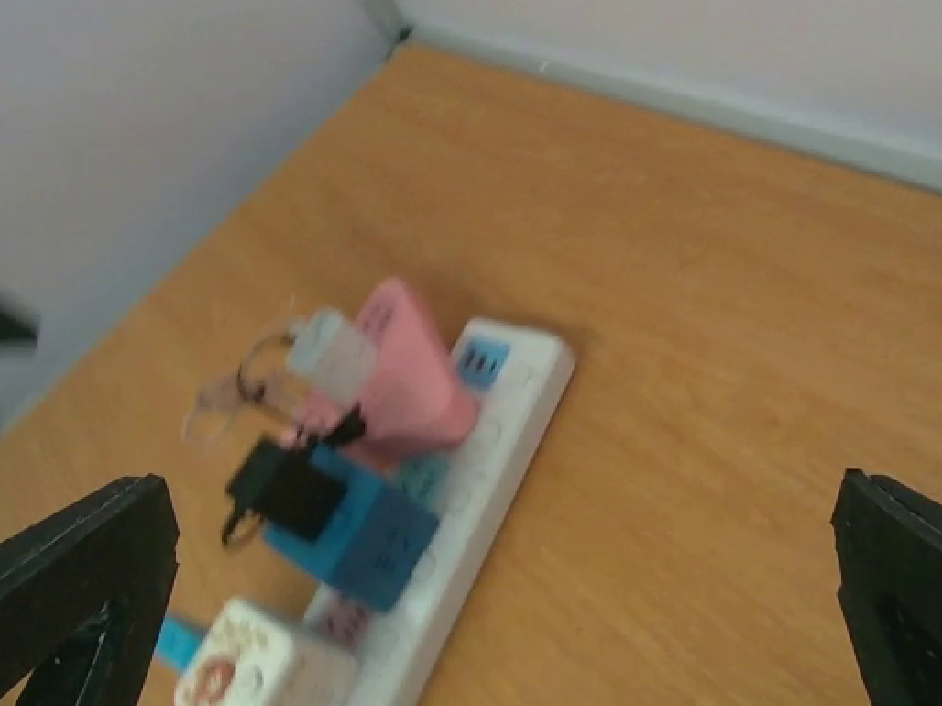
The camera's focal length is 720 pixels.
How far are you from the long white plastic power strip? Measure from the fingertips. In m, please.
0.356

